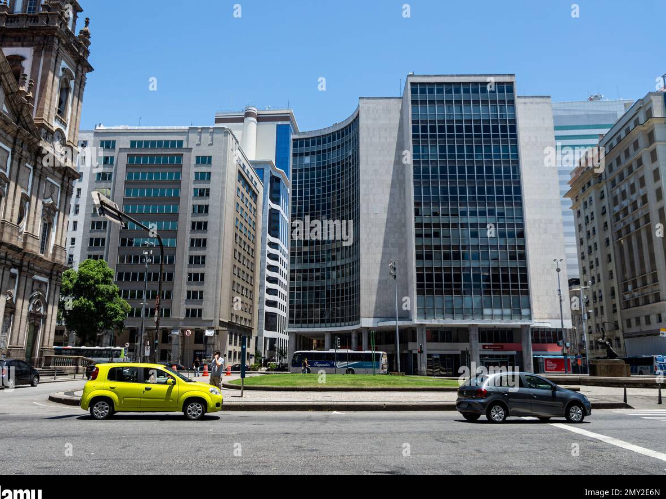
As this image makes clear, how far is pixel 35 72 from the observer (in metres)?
44.5

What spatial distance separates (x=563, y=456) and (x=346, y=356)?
49.2m

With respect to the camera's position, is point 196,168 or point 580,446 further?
point 196,168

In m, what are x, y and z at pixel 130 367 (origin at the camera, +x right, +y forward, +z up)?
(-6.08, 13.89, -3.53)

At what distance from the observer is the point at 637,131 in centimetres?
7584

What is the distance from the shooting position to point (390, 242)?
75065 mm

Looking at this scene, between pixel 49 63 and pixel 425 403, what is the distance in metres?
46.9

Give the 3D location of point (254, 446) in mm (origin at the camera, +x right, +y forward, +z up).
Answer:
(-1548, 9119, -3870)

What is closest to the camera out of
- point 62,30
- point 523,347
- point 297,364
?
point 62,30

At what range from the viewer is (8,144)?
38888mm

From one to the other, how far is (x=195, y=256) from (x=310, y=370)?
30477 millimetres

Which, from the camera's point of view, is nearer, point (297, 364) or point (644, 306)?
point (297, 364)

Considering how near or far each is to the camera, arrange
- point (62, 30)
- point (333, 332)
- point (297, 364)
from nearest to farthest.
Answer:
point (62, 30), point (297, 364), point (333, 332)

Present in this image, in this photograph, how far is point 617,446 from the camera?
32.3 ft

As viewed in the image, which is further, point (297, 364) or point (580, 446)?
point (297, 364)

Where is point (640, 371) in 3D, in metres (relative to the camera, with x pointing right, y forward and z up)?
(39.47, 60.91, -15.71)

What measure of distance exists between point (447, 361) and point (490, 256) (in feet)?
52.7

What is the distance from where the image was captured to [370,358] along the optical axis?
2252 inches

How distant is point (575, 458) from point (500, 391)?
5774mm

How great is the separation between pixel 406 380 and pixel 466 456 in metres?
24.0

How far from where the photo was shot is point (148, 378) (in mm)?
13891

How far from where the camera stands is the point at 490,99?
7166cm

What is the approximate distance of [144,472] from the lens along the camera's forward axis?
657cm
